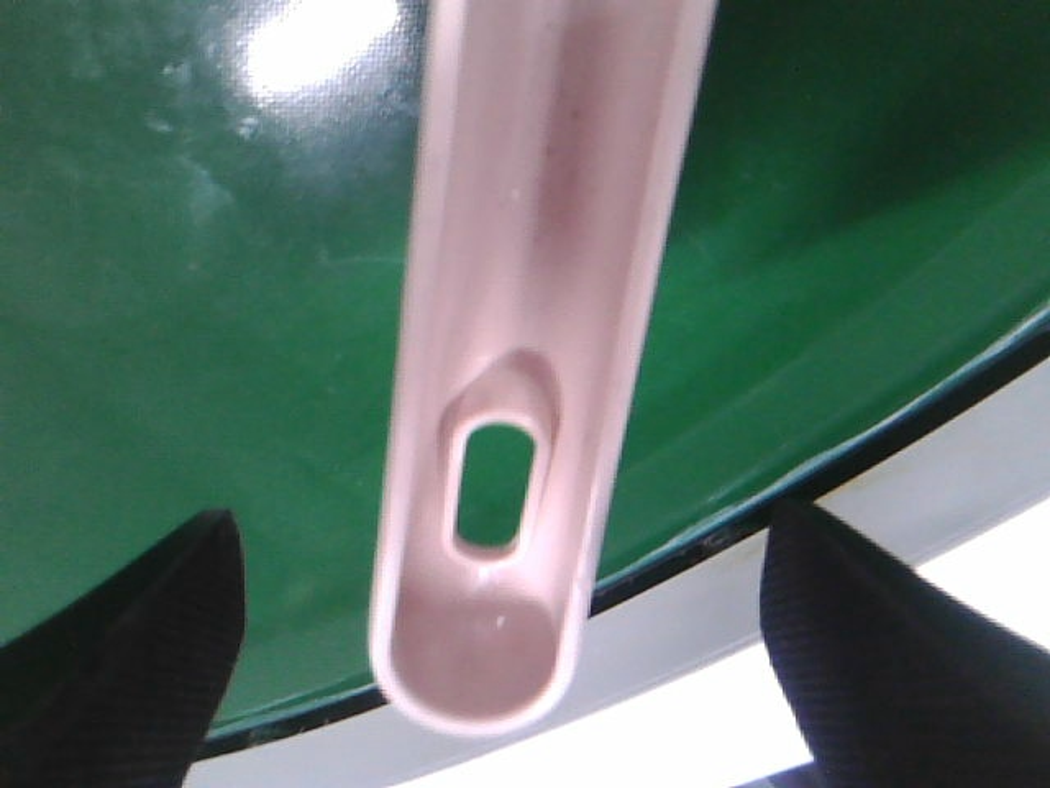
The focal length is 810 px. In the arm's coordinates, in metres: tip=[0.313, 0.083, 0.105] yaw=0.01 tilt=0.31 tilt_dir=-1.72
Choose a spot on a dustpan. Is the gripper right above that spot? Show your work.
Dustpan: at (525, 247)
Spot straight below the gripper: (507, 533)
Gap right in the image ≈ 0.000 m
Gap up in the image ≈ 0.028 m
Image right, in the arm's axes = (cos(yaw), sin(yaw)) = (cos(0.01), sin(0.01)) = (1.000, 0.010)
Image up, in the arm's axes = (-sin(yaw), cos(yaw)) = (-0.010, 1.000)
Move = gap right * image right + gap up * image up = 0.000 * (1.000, 0.010) + 0.028 * (-0.010, 1.000) = (0.000, 0.028) m
New position = tip + move = (0.313, 0.083) + (0.000, 0.028) = (0.313, 0.111) m
Length of the move = sqrt(0.000^2 + 0.028^2) = 0.028 m
Lined up (within 0.02 m)? 0.028 >= 0.02, so no
